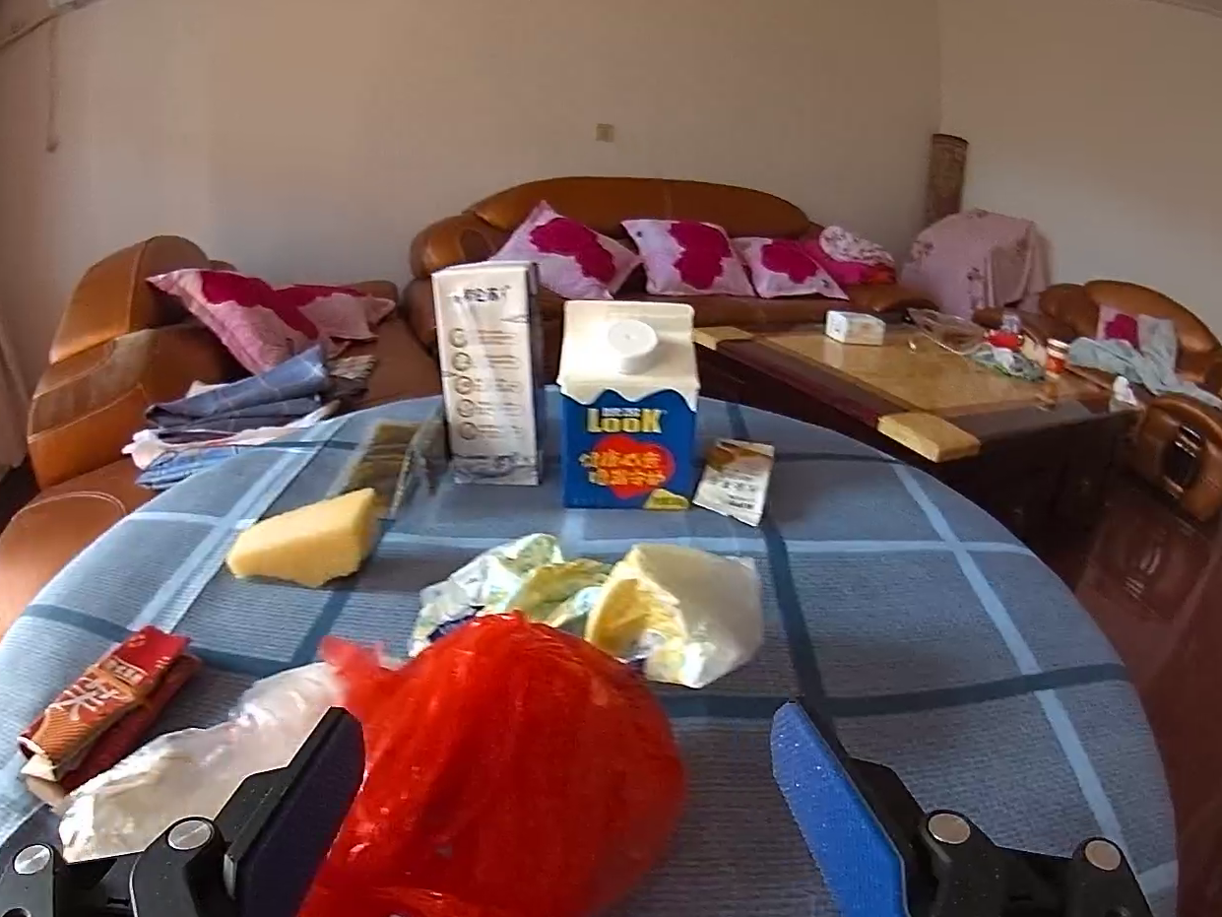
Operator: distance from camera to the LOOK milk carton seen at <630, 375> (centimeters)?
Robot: It's roughly 29.4 centimeters from the lens.
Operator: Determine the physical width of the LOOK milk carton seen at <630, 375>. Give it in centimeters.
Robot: Maybe 6.9 centimeters.
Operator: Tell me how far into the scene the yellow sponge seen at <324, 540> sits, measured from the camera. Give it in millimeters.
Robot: Approximately 258 millimeters.
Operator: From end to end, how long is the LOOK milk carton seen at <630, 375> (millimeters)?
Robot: It's 111 millimeters long.
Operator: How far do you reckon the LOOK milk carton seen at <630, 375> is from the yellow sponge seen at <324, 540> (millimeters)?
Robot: ~167 millimeters
